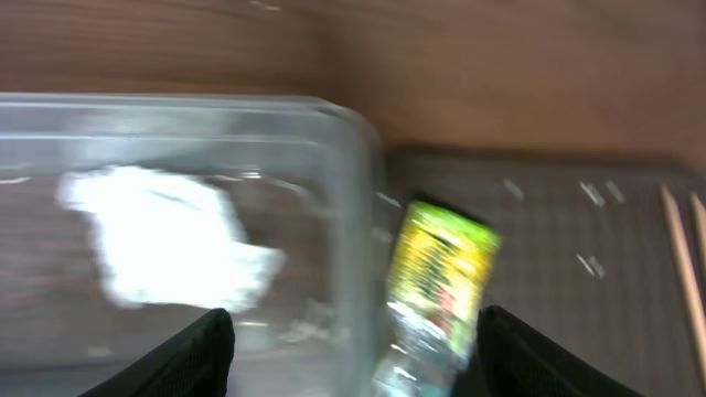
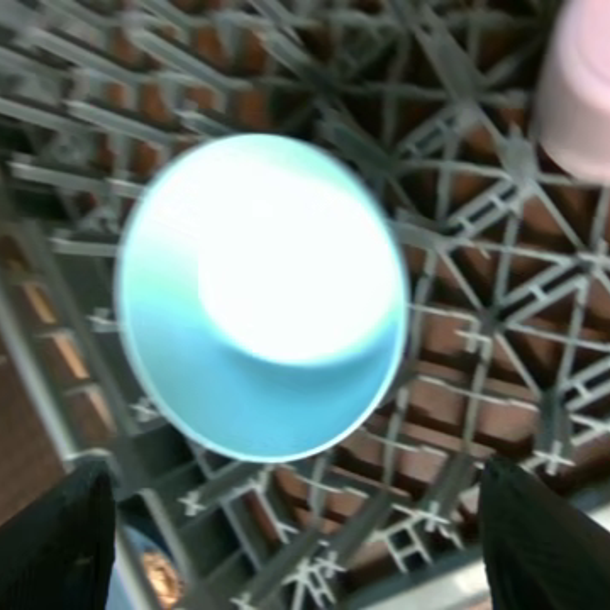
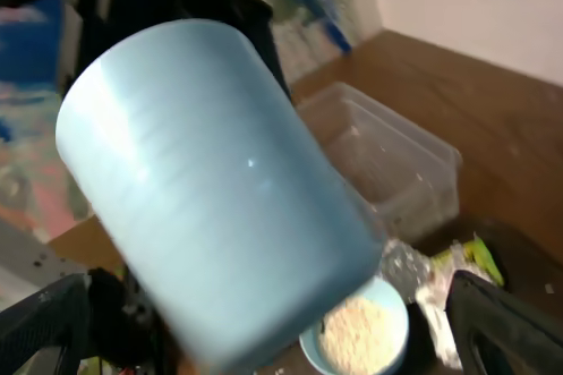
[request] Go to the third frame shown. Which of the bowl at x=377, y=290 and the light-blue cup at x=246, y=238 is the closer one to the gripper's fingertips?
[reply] the light-blue cup
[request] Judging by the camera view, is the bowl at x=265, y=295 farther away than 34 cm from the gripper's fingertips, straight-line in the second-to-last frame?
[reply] no
